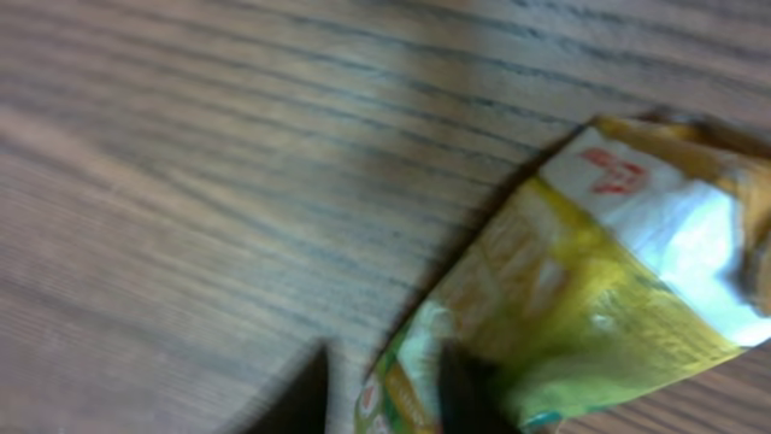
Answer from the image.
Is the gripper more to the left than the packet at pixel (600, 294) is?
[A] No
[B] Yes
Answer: [B]
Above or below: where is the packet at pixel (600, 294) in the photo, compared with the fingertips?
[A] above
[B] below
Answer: [A]
